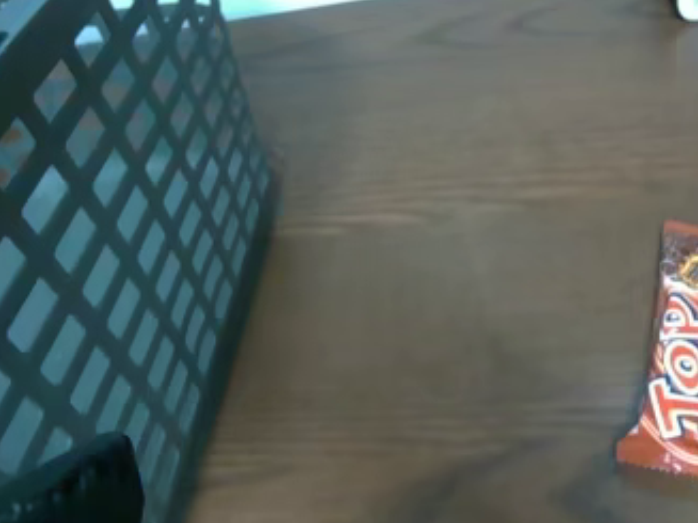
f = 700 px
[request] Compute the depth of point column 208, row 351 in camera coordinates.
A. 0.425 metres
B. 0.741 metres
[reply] A
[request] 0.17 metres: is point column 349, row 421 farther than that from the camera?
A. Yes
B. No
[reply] A
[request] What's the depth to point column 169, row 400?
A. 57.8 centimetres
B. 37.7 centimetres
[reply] B
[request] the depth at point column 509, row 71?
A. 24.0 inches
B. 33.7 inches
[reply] A
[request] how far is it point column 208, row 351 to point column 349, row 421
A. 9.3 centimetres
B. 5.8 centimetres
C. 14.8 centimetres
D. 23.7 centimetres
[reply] A
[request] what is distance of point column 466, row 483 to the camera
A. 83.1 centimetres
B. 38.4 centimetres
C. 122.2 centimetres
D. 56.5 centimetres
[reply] B
